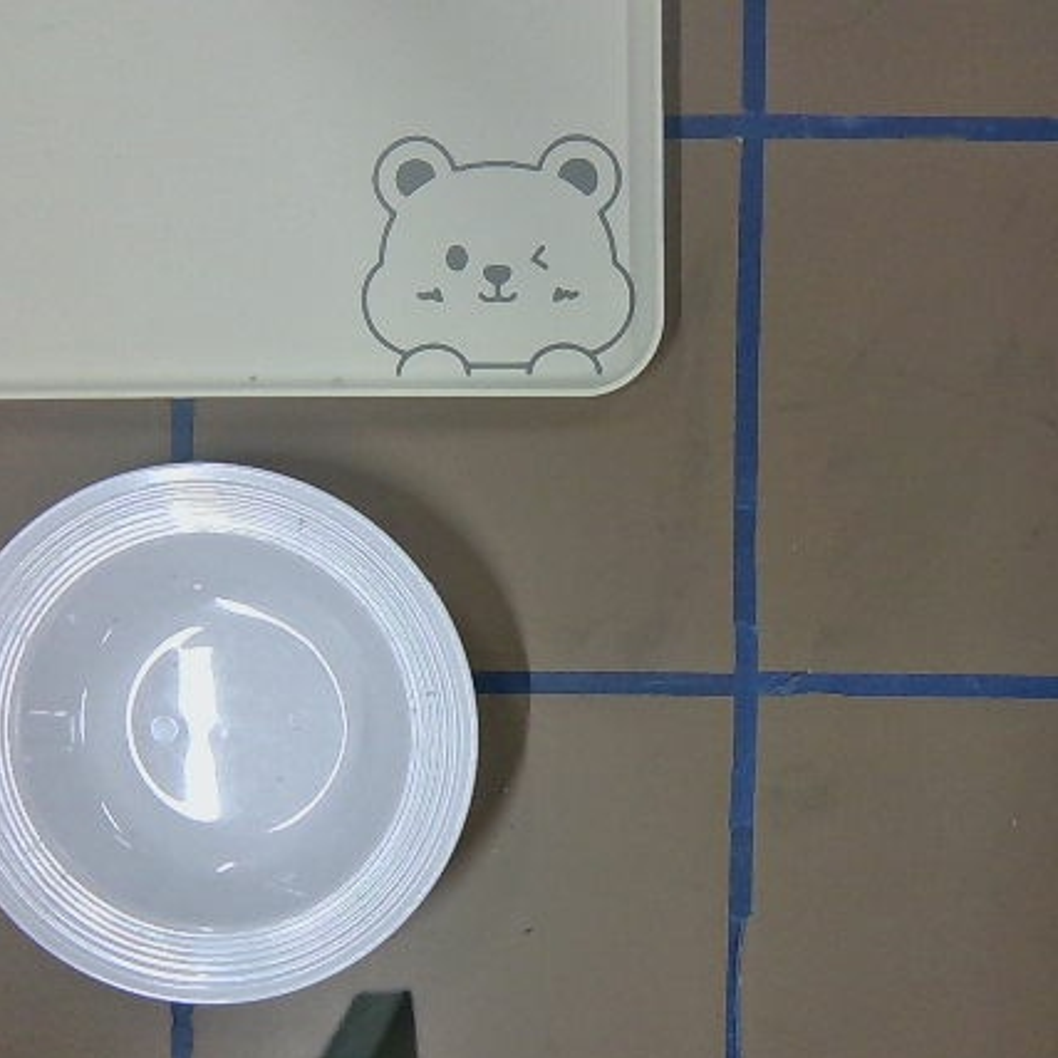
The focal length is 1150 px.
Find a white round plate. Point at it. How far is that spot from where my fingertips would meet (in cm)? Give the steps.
Where the fingertips would meet: pixel (758, 1009), depth ≈ 16.0 cm
White round plate: pixel (209, 699), depth ≈ 50.0 cm
Forward = object depth - fingertip depth = 50.0 - 16.0 = 34.0 cm
Right of the fingertips ≈ -21.3 cm
Down from the fingertips ≈ -1.2 cm
Total distance = √(forward² + right² + down²) = √(34.0² + (-21.3)² + (-1.2)²) = 40.1 cm
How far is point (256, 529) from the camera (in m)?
0.474
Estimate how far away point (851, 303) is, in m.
0.499
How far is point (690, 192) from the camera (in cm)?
49.7
